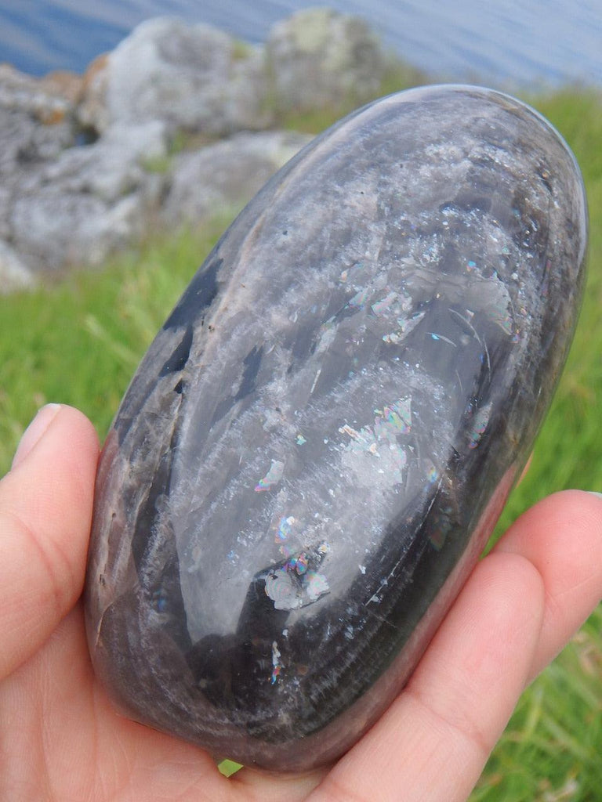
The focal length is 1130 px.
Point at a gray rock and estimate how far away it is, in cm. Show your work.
Pixel: (179, 80)
Edges: (93, 78), (265, 81)
Size in pixels = √((265 - 93)² + (81 - 78)²) = 172 px
True size ≈ 75.0 cm
Depth = focal length · true size / size in pixels = 1130 · 75.0 / 172 = 492.7 cm
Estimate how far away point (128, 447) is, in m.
1.137
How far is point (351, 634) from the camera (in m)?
1.069
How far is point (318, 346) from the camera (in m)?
1.101
